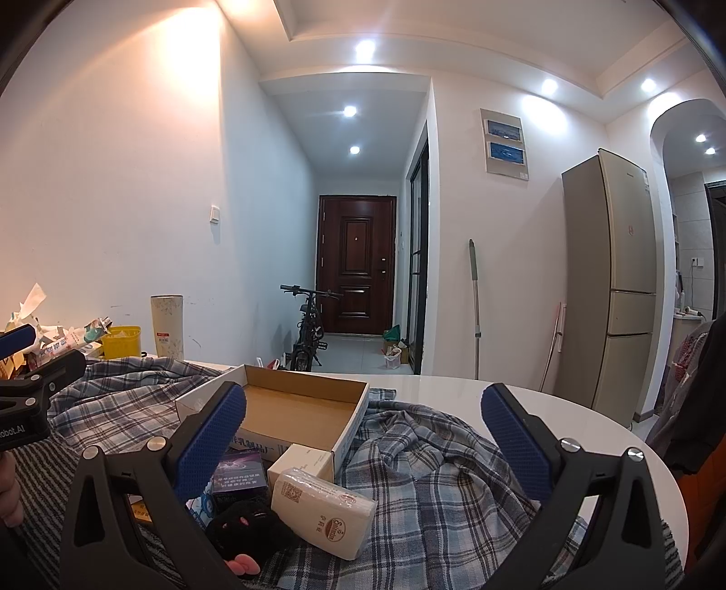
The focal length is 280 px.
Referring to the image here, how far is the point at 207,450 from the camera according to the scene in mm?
72

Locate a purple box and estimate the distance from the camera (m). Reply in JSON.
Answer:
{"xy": [238, 467], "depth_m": 0.216}

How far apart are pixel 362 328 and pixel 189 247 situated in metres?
3.372

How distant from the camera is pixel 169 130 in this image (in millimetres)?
807

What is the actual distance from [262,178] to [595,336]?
2552 mm

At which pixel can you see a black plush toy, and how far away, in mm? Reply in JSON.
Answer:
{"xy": [252, 529], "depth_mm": 135}

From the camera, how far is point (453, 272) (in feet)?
5.067

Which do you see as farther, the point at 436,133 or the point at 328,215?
the point at 328,215

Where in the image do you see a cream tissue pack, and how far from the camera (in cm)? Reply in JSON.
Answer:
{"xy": [324, 510], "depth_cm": 15.4}

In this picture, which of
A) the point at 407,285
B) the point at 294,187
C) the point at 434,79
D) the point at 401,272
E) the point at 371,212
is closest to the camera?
the point at 434,79

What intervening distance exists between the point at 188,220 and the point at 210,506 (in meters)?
1.308

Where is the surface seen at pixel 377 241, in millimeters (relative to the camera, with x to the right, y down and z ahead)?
(236, -955, 4238)

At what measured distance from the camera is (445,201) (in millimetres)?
1518

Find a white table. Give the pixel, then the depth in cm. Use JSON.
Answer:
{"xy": [453, 392], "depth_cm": 51.3}

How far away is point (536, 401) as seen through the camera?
438 millimetres

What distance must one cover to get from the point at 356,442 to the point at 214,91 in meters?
1.684

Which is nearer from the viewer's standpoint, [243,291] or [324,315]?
[243,291]

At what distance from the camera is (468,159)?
1.486 m

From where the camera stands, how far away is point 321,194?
4.156 meters

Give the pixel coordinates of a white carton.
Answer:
(300,463)

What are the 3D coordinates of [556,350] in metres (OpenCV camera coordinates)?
(1.312, 0.320, 1.531)

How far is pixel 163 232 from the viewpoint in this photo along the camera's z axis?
93.3 cm
